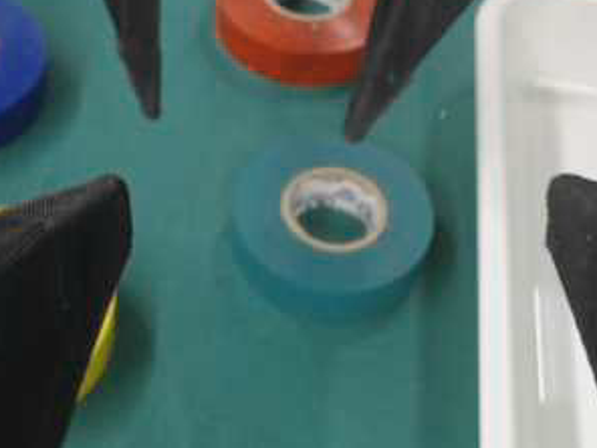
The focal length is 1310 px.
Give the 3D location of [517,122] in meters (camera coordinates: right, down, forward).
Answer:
(0.082, -0.038, 0.488)

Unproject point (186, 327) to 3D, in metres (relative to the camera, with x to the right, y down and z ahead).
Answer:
(-0.036, 0.033, 0.426)

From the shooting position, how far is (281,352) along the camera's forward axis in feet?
1.39

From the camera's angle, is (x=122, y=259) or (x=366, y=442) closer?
(x=122, y=259)

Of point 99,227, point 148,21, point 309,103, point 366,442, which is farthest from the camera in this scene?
point 309,103

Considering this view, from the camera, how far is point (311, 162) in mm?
457

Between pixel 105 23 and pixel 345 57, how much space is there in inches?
3.73

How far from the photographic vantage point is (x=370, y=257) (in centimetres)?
43.3

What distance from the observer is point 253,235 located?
43.4 cm

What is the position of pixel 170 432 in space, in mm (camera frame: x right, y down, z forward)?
(-38, 63, 402)

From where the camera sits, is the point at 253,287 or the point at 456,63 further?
the point at 456,63

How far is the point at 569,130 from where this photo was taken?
0.50 metres

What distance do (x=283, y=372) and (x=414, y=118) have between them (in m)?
0.12

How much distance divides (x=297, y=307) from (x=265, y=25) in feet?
0.39

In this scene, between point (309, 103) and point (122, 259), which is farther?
point (309, 103)

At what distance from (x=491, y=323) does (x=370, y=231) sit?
0.233 feet

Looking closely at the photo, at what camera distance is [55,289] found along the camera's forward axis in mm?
132

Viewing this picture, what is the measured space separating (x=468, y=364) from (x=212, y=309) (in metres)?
0.09

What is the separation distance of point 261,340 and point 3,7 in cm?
16.2

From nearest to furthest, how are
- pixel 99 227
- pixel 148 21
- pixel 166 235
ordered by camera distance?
1. pixel 99 227
2. pixel 148 21
3. pixel 166 235

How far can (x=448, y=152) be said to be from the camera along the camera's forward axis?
48.5 cm

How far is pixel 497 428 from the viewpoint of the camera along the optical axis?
37.1 centimetres

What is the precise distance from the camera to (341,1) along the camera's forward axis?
1.664 feet
